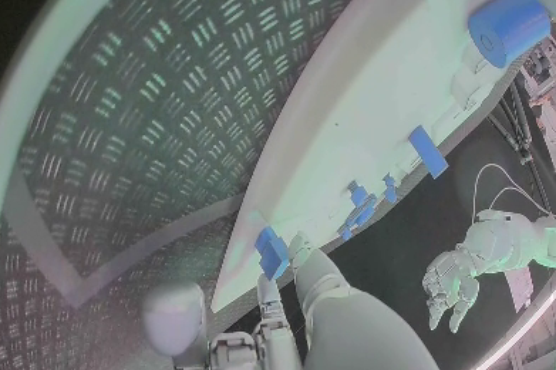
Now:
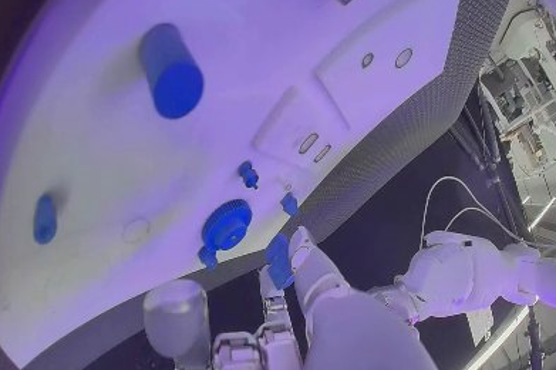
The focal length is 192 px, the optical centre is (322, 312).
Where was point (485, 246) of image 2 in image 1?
[521, 220]
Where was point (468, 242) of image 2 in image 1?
[508, 217]
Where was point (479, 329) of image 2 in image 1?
[520, 295]
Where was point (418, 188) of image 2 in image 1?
[464, 171]
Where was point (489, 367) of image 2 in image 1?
[530, 340]
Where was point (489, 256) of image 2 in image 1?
[524, 228]
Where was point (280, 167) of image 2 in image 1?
[398, 176]
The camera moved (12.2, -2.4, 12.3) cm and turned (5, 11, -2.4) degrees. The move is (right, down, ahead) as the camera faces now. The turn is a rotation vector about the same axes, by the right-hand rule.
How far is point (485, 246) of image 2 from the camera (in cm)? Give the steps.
Match in image 1: (521, 220)
Lens distortion: too large to triangulate
Estimated depth ≈ 24.6 cm
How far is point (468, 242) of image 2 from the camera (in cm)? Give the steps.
Match in image 1: (508, 217)
Lens distortion: too large to triangulate
Estimated depth ≈ 24.8 cm
